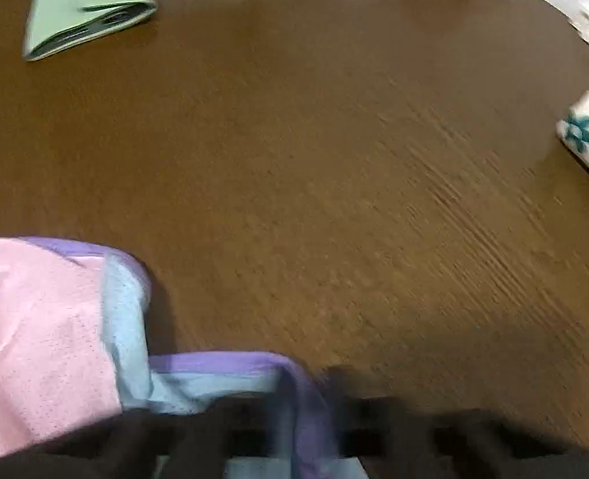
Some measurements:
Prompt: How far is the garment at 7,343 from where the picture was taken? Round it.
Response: 15 cm

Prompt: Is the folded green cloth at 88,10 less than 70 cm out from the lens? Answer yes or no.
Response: yes

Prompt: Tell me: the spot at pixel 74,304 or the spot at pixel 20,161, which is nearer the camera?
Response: the spot at pixel 74,304

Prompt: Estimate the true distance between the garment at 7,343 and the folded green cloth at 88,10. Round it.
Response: 28 cm

